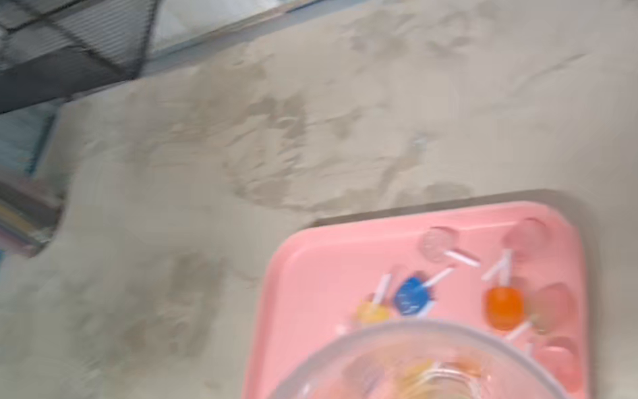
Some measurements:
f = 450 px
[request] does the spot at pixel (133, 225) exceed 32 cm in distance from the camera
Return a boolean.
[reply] True
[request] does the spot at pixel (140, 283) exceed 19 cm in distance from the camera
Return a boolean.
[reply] True
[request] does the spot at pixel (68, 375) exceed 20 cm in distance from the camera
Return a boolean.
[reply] True
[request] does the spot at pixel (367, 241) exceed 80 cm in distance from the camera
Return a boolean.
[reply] False
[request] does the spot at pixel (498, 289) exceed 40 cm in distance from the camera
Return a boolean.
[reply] False
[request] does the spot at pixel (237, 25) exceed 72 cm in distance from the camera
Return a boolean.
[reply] False
